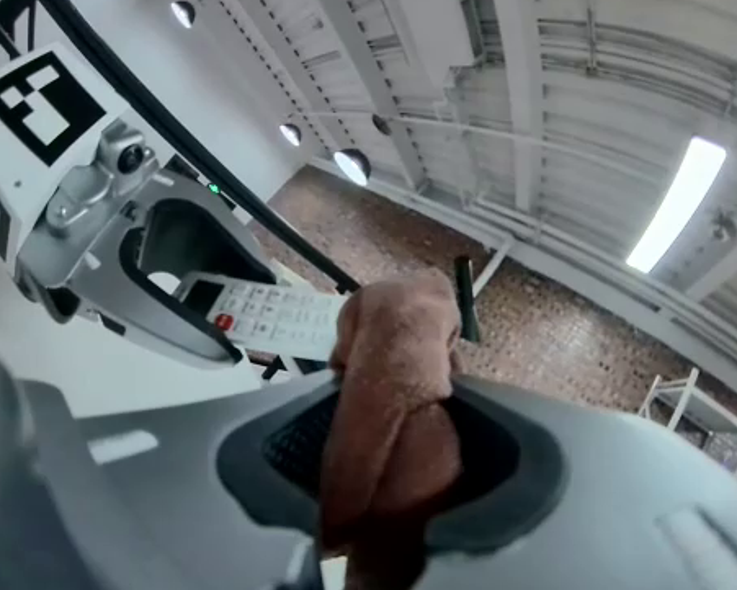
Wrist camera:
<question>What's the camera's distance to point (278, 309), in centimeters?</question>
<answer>About 15.8 centimeters.</answer>
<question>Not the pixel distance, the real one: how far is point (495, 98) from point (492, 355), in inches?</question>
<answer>About 97.7 inches.</answer>
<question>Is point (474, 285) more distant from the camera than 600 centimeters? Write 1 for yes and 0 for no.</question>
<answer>0</answer>
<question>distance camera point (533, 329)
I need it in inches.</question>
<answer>About 88.1 inches.</answer>
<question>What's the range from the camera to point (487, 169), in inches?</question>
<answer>About 94.7 inches.</answer>
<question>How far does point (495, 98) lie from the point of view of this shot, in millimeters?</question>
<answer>About 1560 millimeters.</answer>
